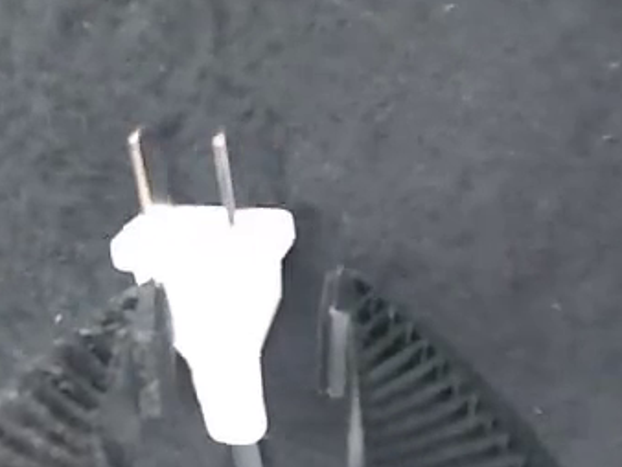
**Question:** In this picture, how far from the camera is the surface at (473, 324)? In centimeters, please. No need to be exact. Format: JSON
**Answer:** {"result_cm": 13}

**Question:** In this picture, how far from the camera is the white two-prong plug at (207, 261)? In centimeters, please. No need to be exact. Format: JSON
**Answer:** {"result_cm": 11}

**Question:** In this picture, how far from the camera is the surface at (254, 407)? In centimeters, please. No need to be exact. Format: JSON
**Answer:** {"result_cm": 12}

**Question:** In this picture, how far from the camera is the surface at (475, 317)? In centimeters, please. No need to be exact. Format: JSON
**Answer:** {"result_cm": 13}

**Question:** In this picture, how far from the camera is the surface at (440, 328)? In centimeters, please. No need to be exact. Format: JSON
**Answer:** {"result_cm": 13}

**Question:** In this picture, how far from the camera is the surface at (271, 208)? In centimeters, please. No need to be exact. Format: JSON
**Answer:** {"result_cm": 12}

